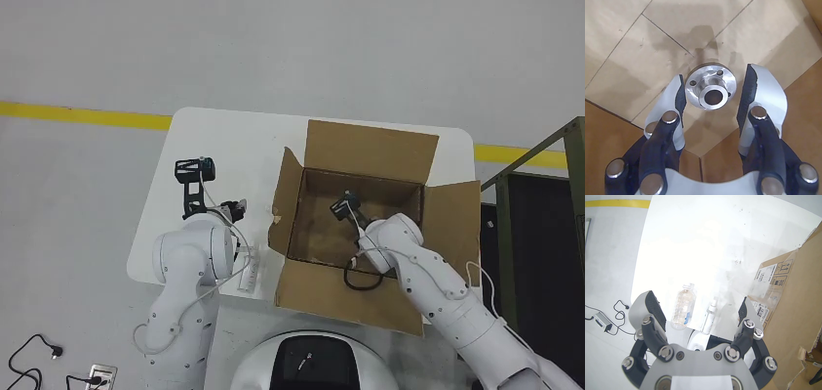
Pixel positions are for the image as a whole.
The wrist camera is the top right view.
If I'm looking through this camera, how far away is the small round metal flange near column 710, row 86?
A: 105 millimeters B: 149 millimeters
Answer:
B
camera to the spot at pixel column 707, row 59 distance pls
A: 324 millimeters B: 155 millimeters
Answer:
B
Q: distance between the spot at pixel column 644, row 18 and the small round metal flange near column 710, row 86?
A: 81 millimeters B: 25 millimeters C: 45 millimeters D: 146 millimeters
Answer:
A
